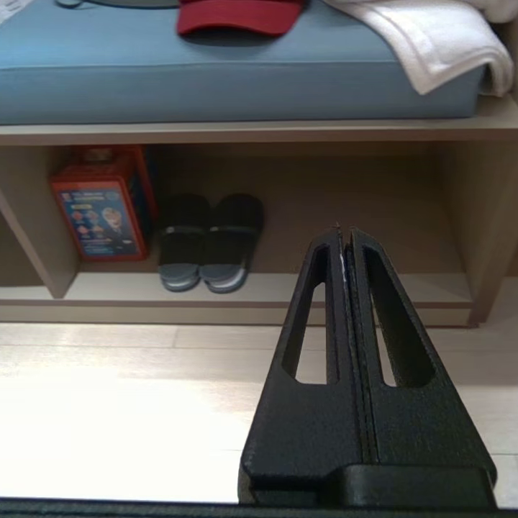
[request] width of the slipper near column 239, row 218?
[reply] 10.4 centimeters
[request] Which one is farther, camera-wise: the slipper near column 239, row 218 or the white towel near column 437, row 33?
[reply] the slipper
